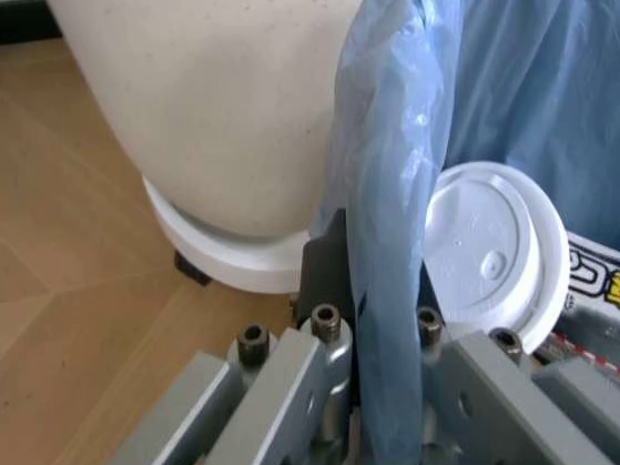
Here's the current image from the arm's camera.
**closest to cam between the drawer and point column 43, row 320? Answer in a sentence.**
I can't see the drawer here.

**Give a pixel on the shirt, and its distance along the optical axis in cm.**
I don't see any shirt in this image.

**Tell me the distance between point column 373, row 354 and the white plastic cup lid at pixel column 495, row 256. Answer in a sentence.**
The vector from point column 373, row 354 to the white plastic cup lid at pixel column 495, row 256 has a length of 9.6 cm.

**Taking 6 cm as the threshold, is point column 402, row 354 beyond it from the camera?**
yes

